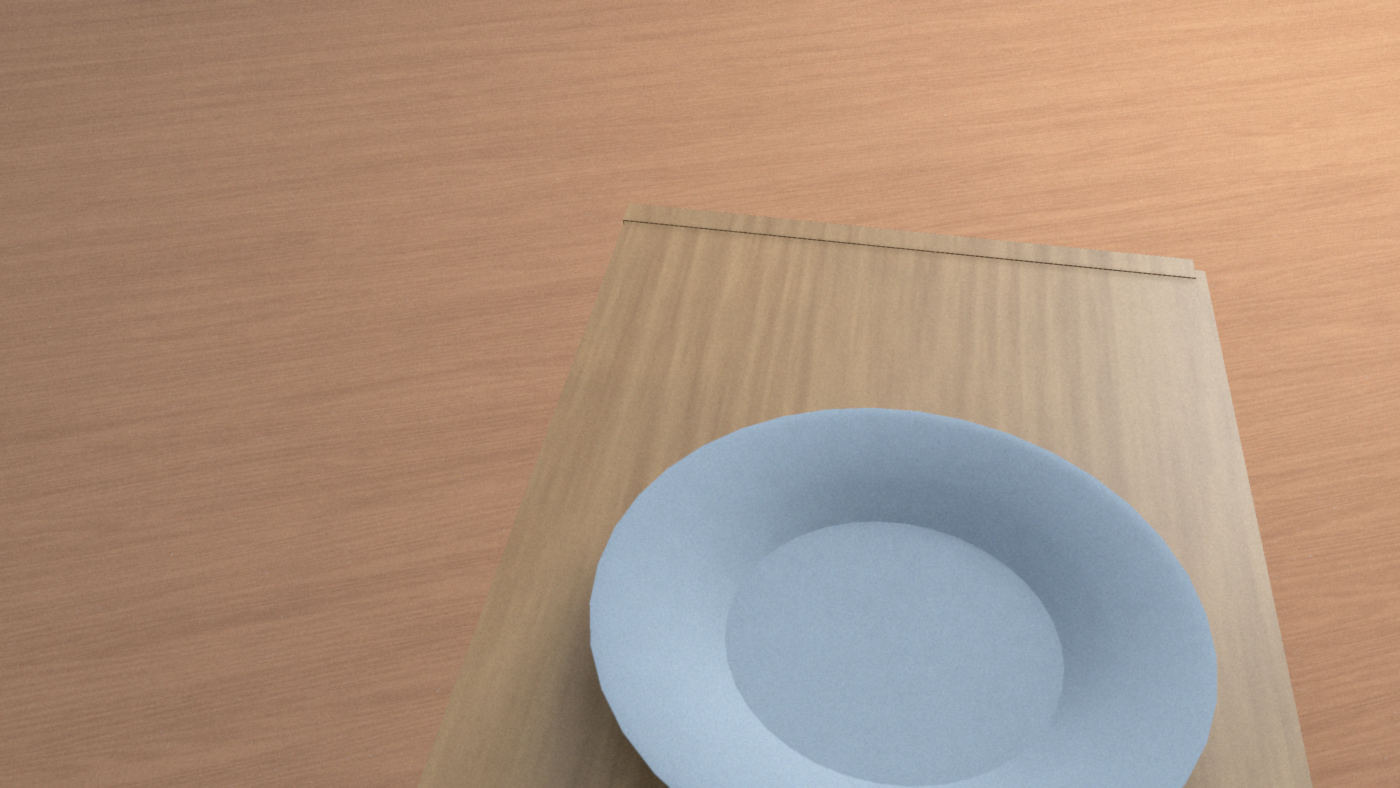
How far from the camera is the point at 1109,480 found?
382mm

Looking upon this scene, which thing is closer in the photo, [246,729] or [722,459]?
[722,459]

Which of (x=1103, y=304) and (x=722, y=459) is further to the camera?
(x=1103, y=304)

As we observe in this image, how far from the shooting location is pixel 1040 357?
423 millimetres

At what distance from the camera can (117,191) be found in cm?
141.0

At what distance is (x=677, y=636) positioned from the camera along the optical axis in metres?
0.32

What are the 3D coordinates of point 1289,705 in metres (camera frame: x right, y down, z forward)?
(0.138, 0.073, 0.324)

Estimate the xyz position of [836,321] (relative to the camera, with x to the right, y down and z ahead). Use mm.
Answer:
(43, -23, 435)

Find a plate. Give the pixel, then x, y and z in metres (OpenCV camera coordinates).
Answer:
(898, 616), at (0.048, 0.054, 0.338)

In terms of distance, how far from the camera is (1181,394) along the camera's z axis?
41.0cm

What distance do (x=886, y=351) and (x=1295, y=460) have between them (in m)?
0.83

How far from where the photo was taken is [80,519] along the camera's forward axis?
1056 mm

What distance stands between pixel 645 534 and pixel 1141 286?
0.20 meters

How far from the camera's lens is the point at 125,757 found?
2.934ft

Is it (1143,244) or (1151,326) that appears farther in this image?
(1143,244)

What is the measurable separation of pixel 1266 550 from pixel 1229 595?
76.4 cm

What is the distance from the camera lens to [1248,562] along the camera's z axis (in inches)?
14.13

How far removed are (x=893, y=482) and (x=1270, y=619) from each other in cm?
9.9
